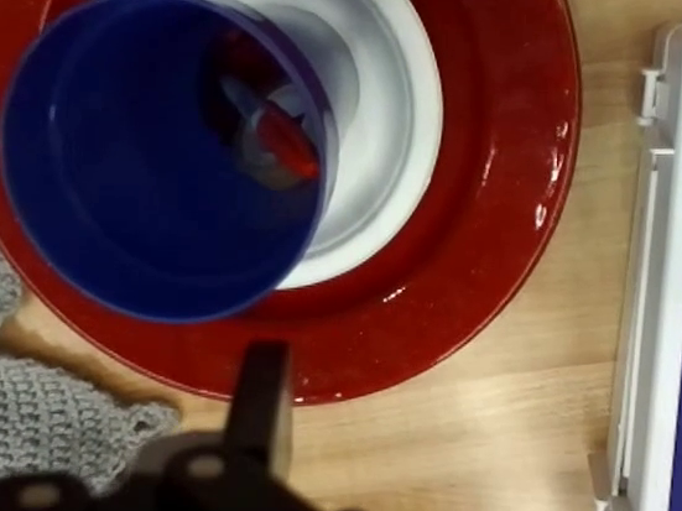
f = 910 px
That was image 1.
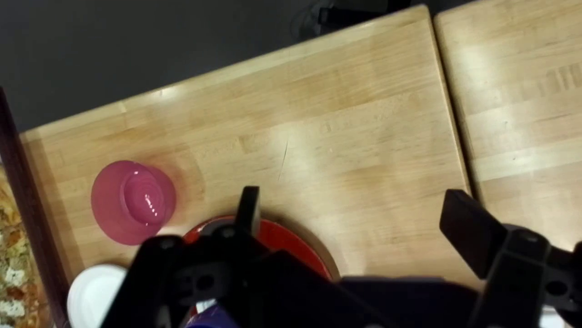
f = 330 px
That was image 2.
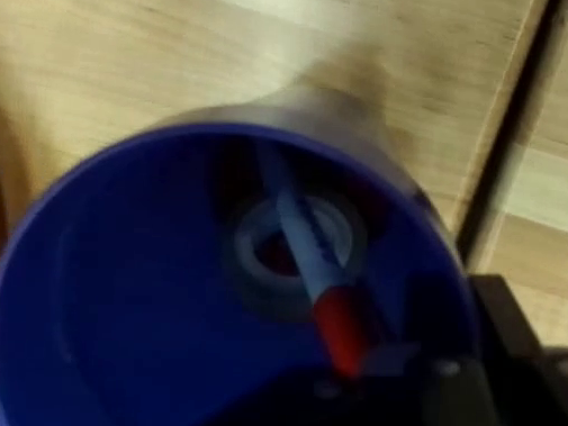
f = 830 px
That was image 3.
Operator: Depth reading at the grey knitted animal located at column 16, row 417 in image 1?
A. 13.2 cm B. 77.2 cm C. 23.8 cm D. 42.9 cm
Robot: D
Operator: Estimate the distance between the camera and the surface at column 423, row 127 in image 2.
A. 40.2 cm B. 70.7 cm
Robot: A
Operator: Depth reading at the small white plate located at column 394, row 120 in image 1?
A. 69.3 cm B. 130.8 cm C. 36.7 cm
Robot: C
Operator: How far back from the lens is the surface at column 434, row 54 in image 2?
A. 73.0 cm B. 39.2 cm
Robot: B
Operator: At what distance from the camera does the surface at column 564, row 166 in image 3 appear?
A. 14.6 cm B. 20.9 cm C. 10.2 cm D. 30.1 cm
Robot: D
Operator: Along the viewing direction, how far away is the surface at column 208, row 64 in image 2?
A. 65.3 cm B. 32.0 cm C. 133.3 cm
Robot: C
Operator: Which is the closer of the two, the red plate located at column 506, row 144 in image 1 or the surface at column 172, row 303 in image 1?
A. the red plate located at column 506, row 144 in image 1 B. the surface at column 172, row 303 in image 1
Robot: B
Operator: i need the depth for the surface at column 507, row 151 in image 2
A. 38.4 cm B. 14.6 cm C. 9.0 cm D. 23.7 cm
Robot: A
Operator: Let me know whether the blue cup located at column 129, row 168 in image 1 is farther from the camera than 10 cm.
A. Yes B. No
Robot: A
